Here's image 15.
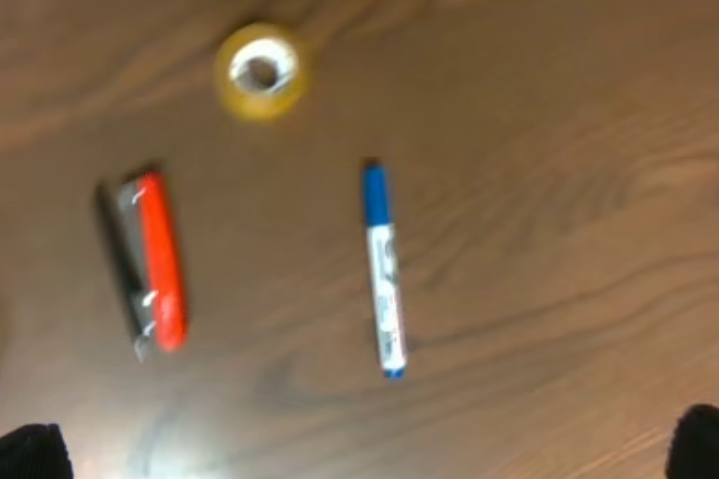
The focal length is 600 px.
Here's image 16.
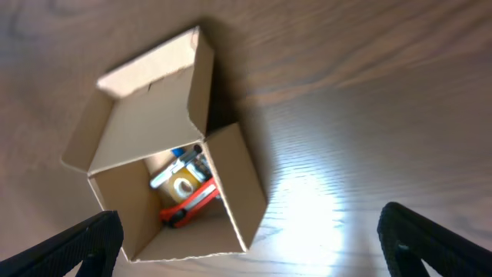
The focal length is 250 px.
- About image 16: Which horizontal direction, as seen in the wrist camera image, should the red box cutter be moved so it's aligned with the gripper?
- right
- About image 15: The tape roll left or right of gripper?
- left
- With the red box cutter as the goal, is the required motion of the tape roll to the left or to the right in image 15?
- left
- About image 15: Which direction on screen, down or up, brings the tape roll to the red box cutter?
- down
